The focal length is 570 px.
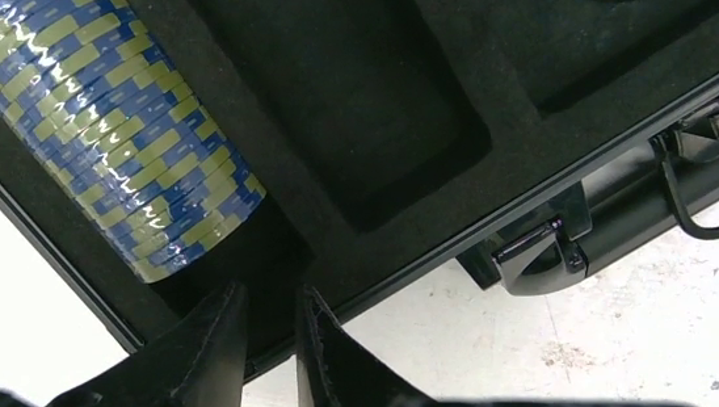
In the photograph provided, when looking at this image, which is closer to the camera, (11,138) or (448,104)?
(11,138)

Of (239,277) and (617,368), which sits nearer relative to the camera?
(239,277)

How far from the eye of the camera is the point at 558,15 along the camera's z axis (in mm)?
147

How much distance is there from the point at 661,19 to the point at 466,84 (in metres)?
0.053

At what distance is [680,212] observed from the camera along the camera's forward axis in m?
0.185

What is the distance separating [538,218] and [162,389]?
0.356 ft

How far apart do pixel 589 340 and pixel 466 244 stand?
10.9 cm

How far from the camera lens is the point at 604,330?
0.228 meters

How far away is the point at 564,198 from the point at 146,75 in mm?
105

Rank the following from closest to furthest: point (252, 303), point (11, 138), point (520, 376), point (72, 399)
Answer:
point (72, 399), point (11, 138), point (252, 303), point (520, 376)

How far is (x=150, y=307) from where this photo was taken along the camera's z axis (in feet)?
0.471

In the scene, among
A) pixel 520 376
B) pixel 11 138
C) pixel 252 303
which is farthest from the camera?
pixel 520 376

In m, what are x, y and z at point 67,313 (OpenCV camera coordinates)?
(-0.107, 0.040, 0.195)

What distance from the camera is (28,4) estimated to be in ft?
0.347

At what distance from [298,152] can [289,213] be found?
0.070 feet

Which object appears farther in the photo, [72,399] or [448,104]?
[448,104]

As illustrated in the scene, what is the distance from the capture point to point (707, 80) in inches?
5.76

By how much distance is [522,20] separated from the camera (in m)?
0.146

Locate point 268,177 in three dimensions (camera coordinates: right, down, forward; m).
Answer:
(-0.022, -0.006, 0.137)

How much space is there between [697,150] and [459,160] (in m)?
0.073

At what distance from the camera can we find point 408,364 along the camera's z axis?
0.724ft

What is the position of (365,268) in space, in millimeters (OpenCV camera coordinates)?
(1, 17, 148)

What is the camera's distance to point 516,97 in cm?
14.0
